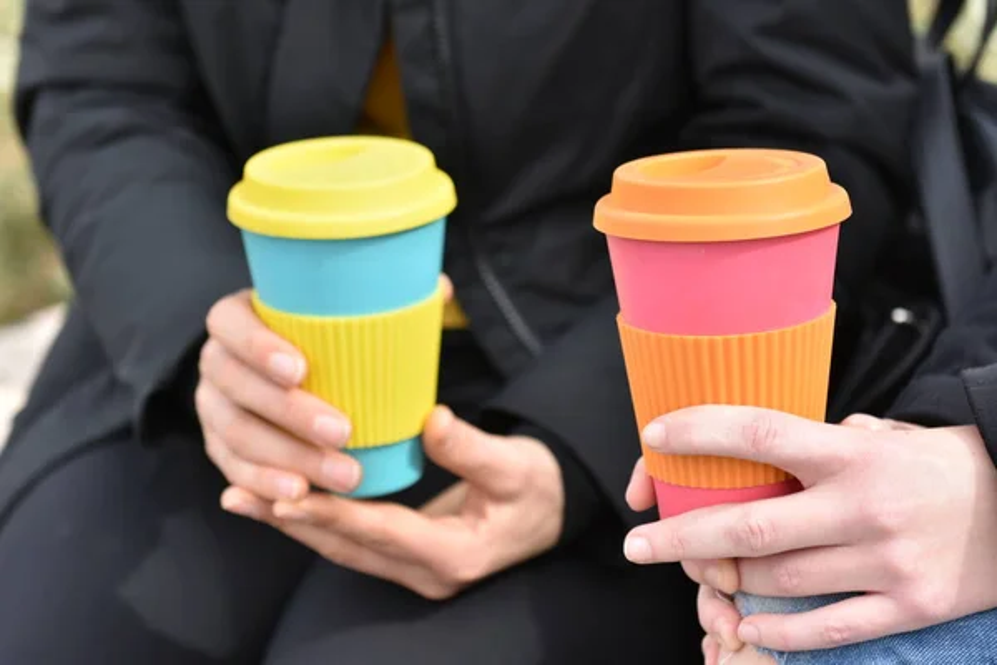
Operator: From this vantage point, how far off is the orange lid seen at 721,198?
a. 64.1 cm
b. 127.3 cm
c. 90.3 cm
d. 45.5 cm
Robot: a
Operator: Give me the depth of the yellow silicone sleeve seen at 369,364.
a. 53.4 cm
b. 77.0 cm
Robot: b
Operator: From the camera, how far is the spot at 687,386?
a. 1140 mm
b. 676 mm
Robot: b
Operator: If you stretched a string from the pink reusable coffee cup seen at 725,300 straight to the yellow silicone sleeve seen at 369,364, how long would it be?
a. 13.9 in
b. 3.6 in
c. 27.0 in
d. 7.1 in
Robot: d
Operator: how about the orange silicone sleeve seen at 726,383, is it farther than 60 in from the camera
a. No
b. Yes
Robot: a
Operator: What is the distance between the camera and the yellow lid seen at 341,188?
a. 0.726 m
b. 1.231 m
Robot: a
